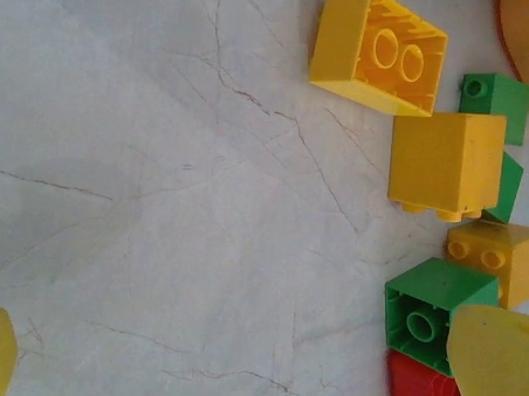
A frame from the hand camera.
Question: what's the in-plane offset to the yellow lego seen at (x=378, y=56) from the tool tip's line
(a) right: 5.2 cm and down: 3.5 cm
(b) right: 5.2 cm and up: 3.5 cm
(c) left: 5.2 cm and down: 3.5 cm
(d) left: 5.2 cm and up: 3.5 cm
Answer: b

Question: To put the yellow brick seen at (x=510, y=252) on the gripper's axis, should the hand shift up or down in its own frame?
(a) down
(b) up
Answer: a

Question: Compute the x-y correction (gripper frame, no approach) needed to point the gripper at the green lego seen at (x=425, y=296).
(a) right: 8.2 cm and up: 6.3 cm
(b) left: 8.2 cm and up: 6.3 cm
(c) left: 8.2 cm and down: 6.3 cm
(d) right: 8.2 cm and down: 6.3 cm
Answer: d

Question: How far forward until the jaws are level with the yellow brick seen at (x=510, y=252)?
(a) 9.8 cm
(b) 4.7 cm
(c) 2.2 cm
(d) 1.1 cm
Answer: a

